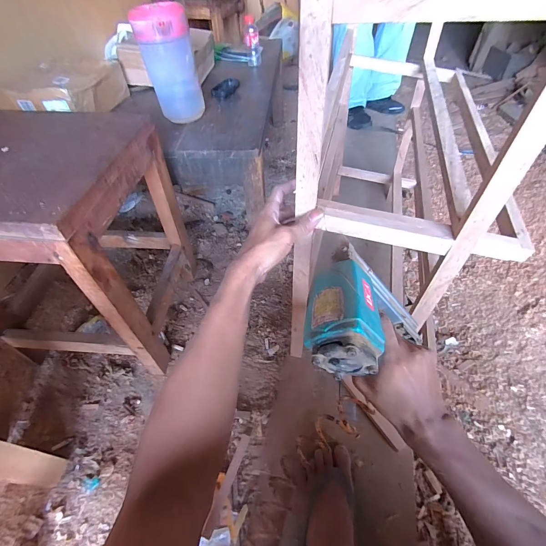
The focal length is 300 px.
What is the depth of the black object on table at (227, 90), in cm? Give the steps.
Endpoints: (214, 97), (238, 79)
True size ≈ 9.5 cm
Size in pixels = √((238 - 214)² + (97 - 79)²) = 30 px
Distance = focal length · true size / size in pixels = 300 · 9.5 / 30 = 95.0 cm
